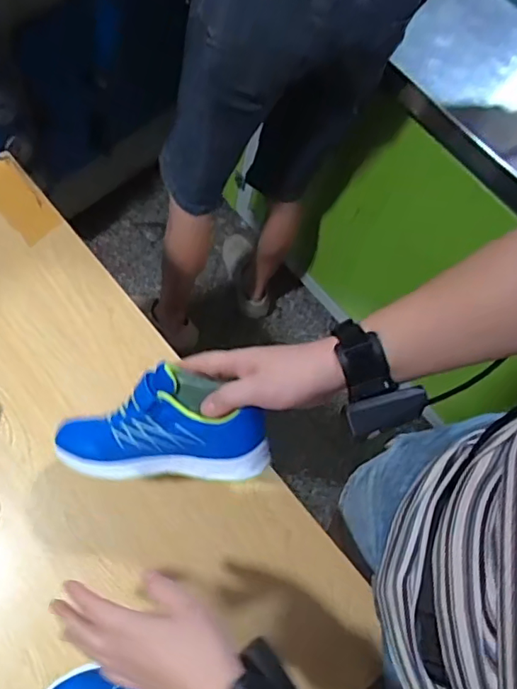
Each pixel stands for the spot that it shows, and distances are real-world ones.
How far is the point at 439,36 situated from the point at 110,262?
93.3 centimetres

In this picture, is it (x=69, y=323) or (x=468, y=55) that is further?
(x=468, y=55)

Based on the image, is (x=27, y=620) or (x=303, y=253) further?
(x=303, y=253)

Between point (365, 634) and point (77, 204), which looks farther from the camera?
point (77, 204)

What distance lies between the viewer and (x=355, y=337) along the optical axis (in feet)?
1.528

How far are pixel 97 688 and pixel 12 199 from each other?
2.007 ft

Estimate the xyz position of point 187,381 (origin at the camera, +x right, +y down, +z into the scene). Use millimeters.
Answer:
(-70, 39, 486)

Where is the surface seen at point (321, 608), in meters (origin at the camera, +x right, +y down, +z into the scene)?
(0.069, 0.294, 0.545)

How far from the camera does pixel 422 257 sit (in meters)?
1.272

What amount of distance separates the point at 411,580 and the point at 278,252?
96.2 centimetres

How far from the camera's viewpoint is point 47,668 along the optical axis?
0.461m

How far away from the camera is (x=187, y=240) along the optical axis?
3.619 ft

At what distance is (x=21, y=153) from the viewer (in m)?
1.165

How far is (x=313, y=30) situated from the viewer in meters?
0.720

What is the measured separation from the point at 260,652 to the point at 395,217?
3.282 feet

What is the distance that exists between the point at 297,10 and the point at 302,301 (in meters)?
0.898

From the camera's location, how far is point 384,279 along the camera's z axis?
4.423ft

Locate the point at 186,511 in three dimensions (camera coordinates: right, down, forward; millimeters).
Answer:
(-82, 192, 555)

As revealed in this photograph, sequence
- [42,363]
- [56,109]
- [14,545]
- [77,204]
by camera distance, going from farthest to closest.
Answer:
[77,204] → [56,109] → [42,363] → [14,545]

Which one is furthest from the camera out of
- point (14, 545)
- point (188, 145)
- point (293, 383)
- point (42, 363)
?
point (188, 145)

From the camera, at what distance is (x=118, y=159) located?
56.14 inches

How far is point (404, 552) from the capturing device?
45.7cm

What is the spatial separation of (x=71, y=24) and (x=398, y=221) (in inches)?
30.02
